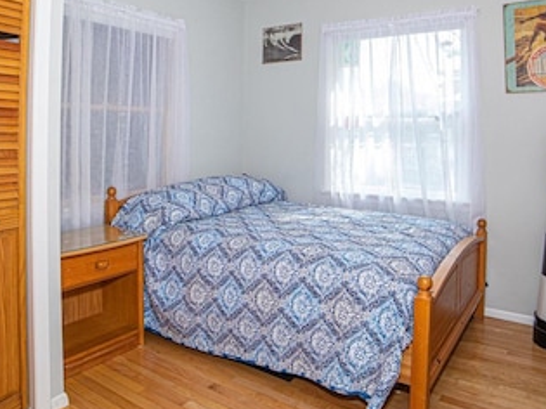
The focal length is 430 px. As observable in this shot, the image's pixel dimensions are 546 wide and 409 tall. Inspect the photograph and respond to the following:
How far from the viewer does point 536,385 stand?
7.85 ft

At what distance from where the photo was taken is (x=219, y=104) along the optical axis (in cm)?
391

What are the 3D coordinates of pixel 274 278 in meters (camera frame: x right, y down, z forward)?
(0.01, 0.36, 2.33)

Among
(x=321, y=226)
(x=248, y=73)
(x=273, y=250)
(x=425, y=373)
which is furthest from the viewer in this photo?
(x=248, y=73)

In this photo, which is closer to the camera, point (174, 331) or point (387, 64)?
point (174, 331)

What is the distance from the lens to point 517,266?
123 inches

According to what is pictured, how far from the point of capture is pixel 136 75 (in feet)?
10.1

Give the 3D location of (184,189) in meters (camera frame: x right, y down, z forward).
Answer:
(-0.63, -0.13, 3.12)

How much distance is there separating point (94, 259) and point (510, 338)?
2.62 metres

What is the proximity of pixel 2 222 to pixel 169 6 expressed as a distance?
219 cm

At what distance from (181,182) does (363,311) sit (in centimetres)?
189

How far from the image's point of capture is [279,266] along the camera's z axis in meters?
2.33

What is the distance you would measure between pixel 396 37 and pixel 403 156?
94 cm

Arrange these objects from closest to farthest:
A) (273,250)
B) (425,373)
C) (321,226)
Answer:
(425,373), (273,250), (321,226)

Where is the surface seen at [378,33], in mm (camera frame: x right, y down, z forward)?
(851, -1375, 3271)

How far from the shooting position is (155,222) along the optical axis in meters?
2.83

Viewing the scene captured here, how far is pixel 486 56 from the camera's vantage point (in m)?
2.98

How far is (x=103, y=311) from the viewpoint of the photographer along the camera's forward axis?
299 cm

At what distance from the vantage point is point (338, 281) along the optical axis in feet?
7.00

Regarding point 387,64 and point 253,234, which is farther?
point 387,64

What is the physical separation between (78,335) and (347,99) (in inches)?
99.3

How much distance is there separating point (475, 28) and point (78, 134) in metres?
2.84

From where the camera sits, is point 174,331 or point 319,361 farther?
point 174,331
